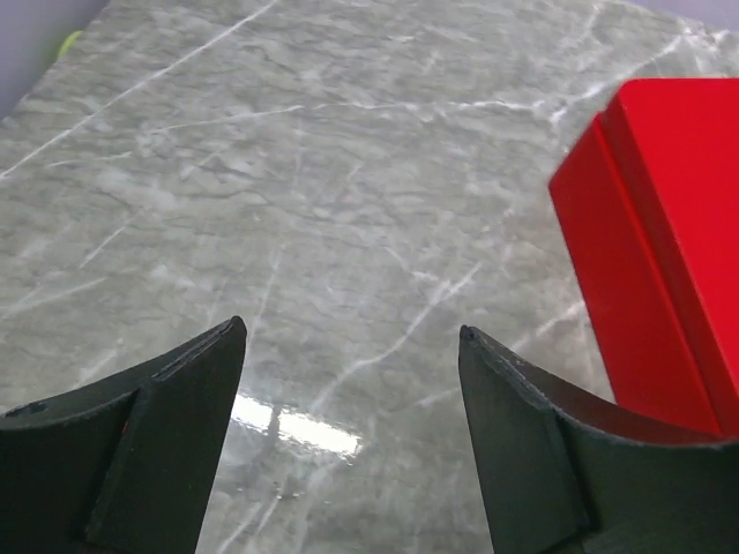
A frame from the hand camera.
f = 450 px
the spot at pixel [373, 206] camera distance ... 262 mm
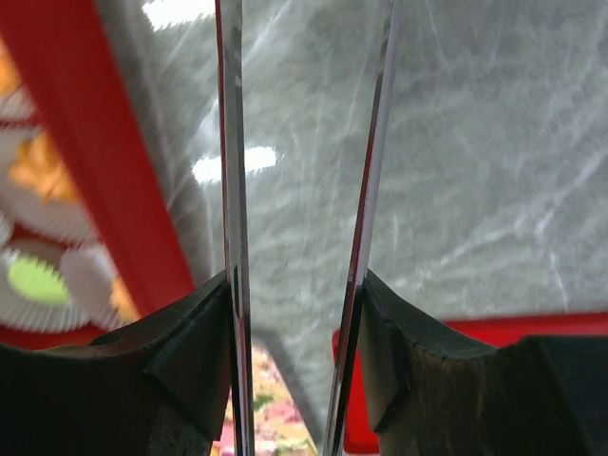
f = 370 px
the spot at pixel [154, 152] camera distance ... 217 mm
